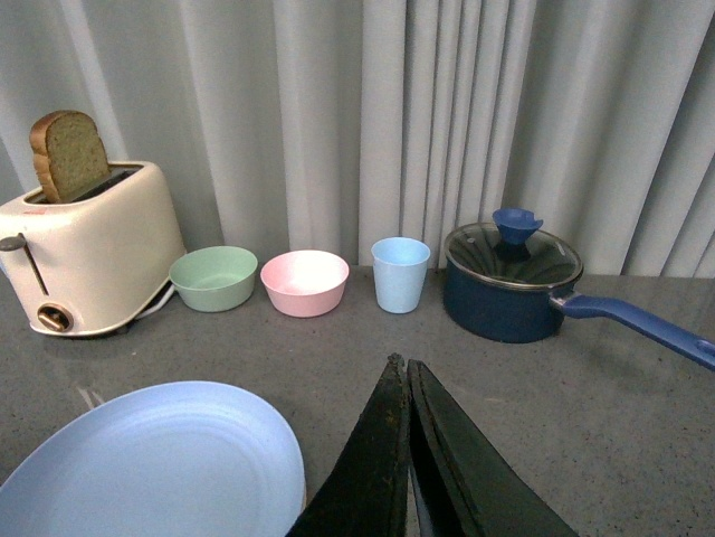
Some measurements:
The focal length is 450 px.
farther from camera (the grey speckled counter near (627, 425) vs the spot at (488, 131)):
the spot at (488, 131)
farther from camera (the spot at (522, 286) vs the spot at (530, 197)):
the spot at (530, 197)
farther from camera (the spot at (64, 451) vs the spot at (656, 103)):
the spot at (656, 103)
farther from camera (the spot at (551, 424) vs the spot at (20, 36)):
the spot at (20, 36)
